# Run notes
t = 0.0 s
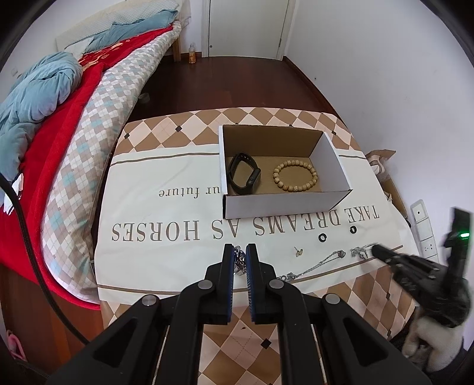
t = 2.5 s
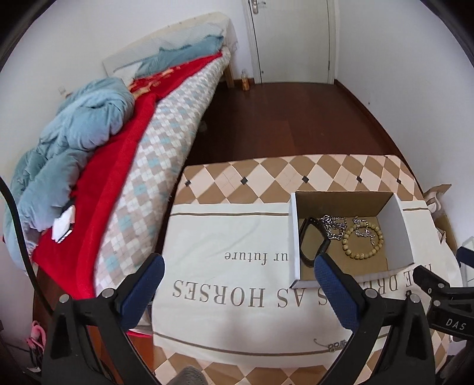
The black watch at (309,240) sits 26.8 cm from the camera.
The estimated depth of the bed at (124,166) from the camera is 39.8 cm.
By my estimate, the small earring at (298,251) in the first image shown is 24.6 cm from the camera.
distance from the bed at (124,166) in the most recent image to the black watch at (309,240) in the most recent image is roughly 45.3 cm
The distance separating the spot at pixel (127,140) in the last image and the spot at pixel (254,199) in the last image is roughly 41.1 cm.
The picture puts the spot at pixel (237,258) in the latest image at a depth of 27.4 cm.
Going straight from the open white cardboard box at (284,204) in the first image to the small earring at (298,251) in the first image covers 7.5 cm.
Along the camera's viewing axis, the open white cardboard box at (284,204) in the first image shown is 23.6 cm out.
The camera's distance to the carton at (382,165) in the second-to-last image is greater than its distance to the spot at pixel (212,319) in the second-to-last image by 56.1 cm.
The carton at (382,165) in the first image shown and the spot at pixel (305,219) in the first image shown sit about 67.8 cm from each other.
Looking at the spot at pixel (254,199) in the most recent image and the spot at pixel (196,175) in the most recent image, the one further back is the spot at pixel (196,175) in the most recent image.
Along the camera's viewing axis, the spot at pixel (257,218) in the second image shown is 30.8 cm out.
